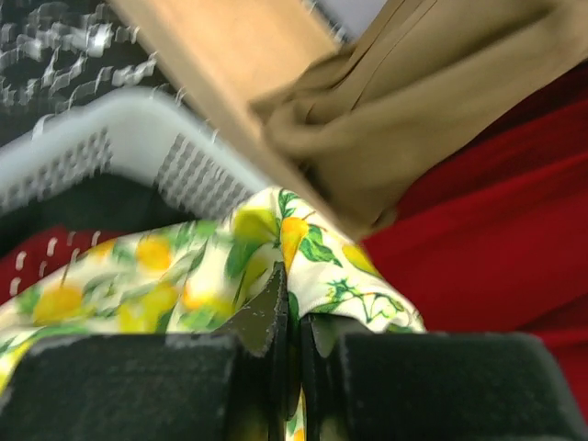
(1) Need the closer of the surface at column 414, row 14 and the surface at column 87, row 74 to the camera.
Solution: the surface at column 414, row 14
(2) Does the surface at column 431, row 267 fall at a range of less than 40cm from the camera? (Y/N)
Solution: Y
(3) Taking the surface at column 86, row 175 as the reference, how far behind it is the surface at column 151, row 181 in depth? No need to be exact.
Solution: 6cm
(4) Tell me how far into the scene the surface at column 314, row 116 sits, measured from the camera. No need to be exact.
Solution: 36cm
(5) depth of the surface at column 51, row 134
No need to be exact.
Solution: 23cm
